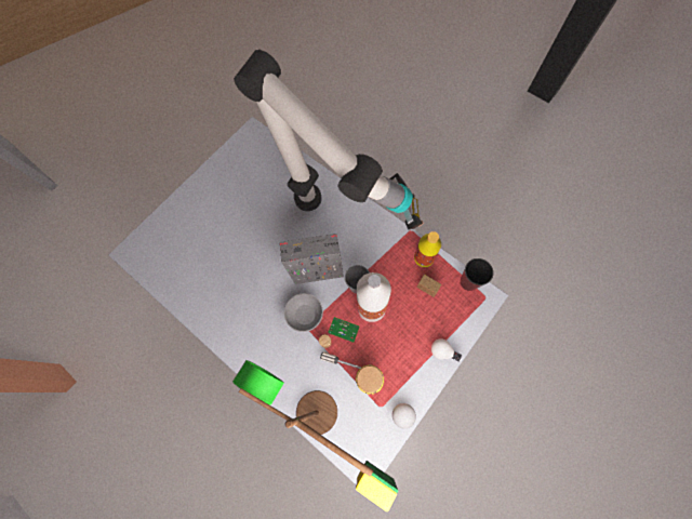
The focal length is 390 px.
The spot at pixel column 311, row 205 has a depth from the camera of 131cm.
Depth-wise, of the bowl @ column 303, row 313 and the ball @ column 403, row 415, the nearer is the ball.
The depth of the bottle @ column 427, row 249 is 113cm.
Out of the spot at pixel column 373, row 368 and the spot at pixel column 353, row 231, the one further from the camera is the spot at pixel column 353, row 231.
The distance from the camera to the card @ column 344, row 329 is 120cm.
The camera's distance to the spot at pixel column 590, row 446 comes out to 183cm.
